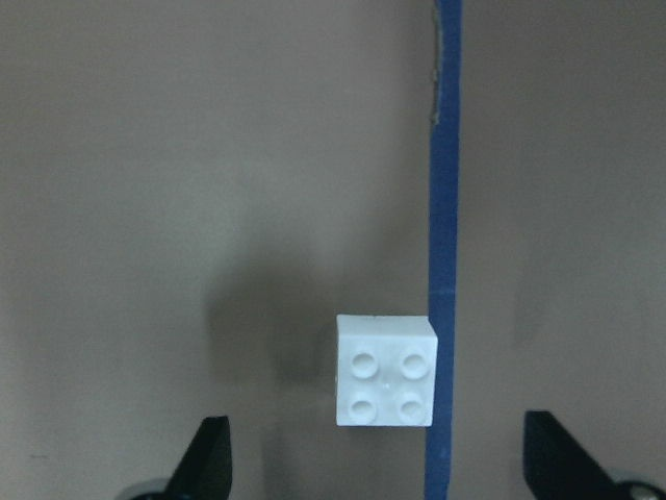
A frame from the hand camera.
Prompt: How far is the white block displaced vertically from the end effector's aim, in the end effector frame? Use a full sentence.
Response: From the hand camera's perspective, the white block is offset from the gripper centerline by 2.4 centimetres up.

